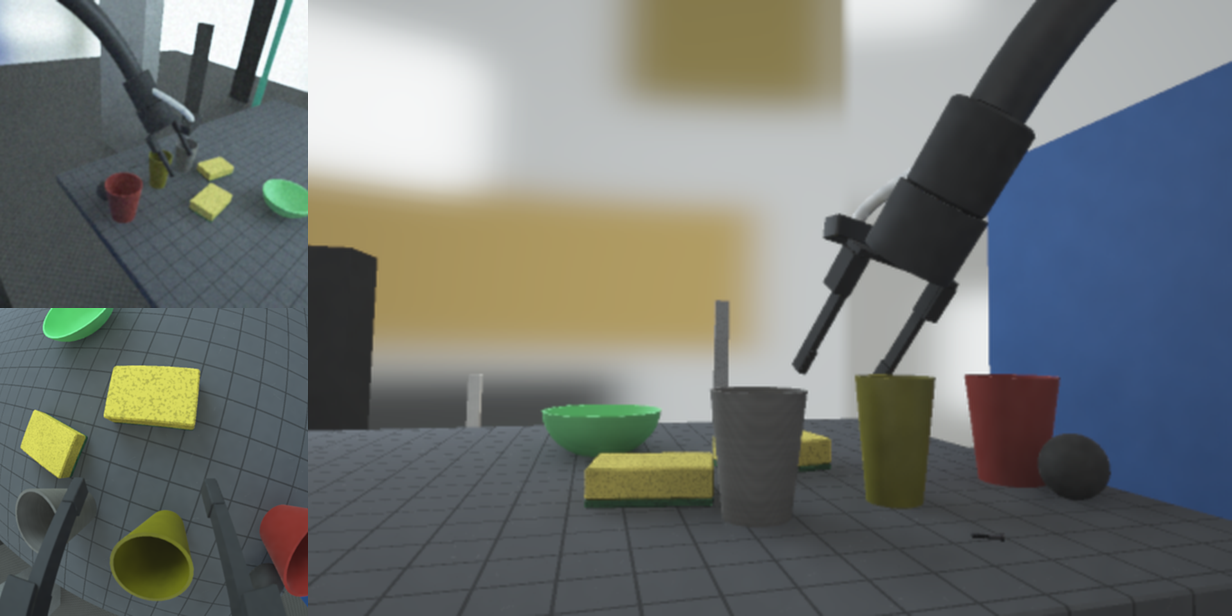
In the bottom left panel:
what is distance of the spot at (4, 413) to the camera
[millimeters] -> 295 millimeters
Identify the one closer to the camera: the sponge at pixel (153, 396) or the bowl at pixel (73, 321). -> the sponge
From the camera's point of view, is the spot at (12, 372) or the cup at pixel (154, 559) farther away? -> the spot at (12, 372)
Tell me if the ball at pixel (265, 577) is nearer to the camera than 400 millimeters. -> yes
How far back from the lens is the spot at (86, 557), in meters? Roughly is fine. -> 0.25 meters
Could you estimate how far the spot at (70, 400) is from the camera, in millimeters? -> 259 millimeters
